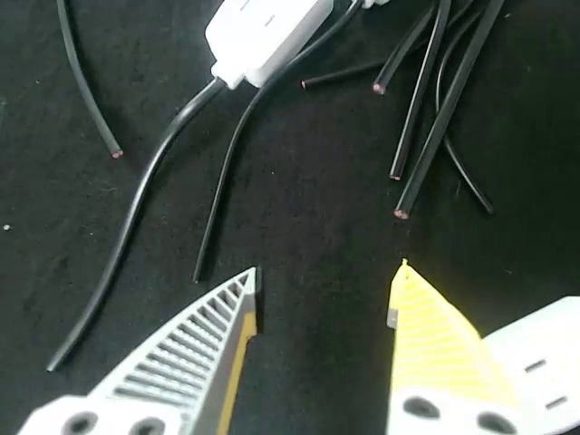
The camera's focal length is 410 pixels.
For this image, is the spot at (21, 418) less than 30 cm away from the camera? yep
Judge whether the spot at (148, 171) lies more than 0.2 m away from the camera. nope
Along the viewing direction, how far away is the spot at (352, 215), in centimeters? 15.5 cm
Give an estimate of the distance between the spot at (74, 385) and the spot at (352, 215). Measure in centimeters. 12.2 cm
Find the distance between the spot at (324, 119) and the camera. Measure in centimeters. 16.0 cm
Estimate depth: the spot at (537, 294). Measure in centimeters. 14.7 cm
